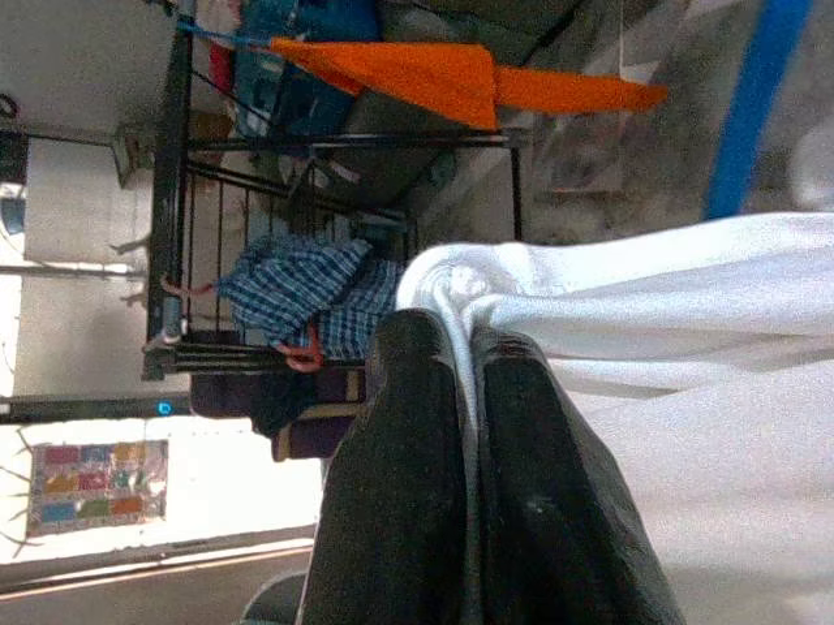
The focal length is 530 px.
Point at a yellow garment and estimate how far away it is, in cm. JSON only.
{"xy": [456, 81], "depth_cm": 68.9}
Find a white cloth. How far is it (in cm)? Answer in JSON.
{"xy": [708, 311], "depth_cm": 10.7}
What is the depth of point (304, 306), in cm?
70.5
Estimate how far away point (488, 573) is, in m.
0.061
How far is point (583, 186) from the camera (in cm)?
105.8
